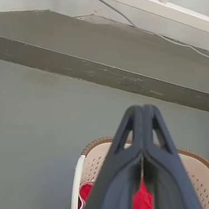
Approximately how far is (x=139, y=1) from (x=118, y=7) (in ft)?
0.722

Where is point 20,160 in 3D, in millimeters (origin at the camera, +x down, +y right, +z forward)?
(120, -179, 601)

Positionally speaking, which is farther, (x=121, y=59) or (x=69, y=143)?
(x=121, y=59)

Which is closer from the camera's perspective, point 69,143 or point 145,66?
point 69,143

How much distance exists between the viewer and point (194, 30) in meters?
1.054

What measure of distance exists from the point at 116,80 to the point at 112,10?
33.7 centimetres

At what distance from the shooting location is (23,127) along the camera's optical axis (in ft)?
2.183

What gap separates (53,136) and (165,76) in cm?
41.4

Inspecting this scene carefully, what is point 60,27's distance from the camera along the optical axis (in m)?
0.903

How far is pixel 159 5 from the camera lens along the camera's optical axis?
81.6 centimetres

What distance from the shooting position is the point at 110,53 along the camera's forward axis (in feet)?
2.863

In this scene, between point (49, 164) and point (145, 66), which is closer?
point (49, 164)

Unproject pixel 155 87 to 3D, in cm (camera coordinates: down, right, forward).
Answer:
(-5.4, 16.4, 86.0)

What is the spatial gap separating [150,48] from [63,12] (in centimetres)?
34.9

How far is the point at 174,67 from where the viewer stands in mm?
925

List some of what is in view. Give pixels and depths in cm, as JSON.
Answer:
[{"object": "basket", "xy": [208, 184], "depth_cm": 53.6}]

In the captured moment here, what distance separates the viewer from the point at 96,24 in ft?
3.273

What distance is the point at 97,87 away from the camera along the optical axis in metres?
0.847
